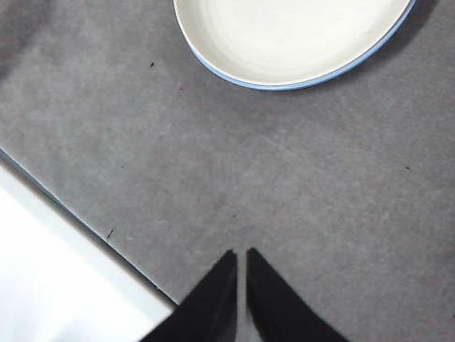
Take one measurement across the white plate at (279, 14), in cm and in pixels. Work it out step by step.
True size ≈ 18.9 cm
Edges: (176, 14), (406, 14)
Size in the image = 406 − 176 = 230 px
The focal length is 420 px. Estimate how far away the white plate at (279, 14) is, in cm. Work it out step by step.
Distance = focal length × true size / size in the image = 420 × 18.9 / 230 = 34.5 cm
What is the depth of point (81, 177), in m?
0.388
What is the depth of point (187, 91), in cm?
37.4
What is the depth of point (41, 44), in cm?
45.2
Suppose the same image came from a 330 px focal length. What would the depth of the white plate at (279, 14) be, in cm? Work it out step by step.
Distance = focal length × true size / size in the image = 330 × 18.9 / 230 = 27.1 cm
